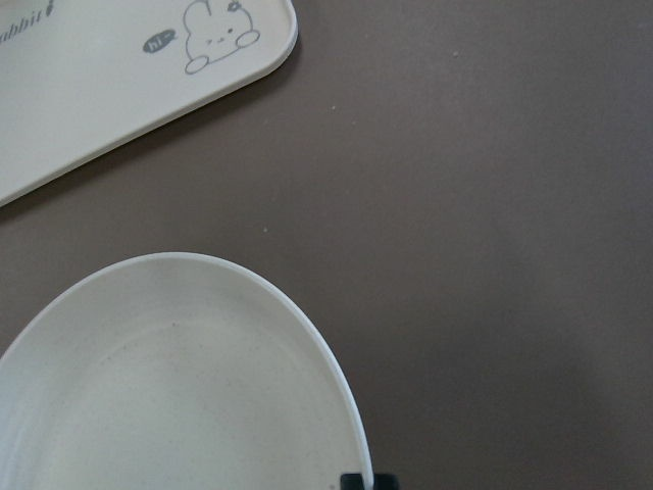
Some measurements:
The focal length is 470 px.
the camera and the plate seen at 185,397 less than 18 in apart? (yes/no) Yes
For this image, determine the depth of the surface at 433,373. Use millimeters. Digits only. 239
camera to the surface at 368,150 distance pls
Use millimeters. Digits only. 282
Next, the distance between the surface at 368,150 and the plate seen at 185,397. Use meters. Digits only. 0.168
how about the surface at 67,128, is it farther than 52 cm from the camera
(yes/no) No
